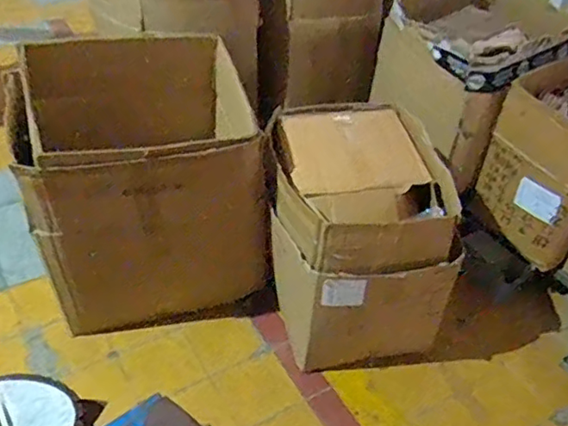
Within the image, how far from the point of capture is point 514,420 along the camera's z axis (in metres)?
1.495

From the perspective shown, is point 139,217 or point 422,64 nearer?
point 139,217

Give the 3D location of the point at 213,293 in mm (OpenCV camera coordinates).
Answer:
(-193, 228, 1609)

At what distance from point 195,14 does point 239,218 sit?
0.790 m

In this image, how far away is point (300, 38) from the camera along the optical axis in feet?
6.768

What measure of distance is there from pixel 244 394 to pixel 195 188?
591mm

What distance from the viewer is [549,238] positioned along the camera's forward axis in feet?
5.497

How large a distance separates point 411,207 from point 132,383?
34.08 inches

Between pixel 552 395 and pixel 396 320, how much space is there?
62.4cm

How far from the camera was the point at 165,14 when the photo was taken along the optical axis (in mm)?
1876

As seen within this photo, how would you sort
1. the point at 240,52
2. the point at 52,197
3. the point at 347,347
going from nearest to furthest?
1. the point at 52,197
2. the point at 347,347
3. the point at 240,52

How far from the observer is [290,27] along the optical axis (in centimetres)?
203.4

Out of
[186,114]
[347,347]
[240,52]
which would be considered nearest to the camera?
[347,347]

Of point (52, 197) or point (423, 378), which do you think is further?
point (423, 378)

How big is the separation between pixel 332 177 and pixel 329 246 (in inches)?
8.46

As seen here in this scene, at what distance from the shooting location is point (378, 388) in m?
1.508

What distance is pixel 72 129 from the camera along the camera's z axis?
1.615 meters

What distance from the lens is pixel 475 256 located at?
1.837m

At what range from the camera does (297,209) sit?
1371mm

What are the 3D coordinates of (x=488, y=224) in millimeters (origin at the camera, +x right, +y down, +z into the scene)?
(662, 39, 1825)

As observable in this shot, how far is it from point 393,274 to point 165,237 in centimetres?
57.2

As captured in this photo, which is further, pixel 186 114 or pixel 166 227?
pixel 186 114

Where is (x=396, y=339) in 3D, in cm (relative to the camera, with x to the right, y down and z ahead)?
(30.3, 33.9, 149.1)
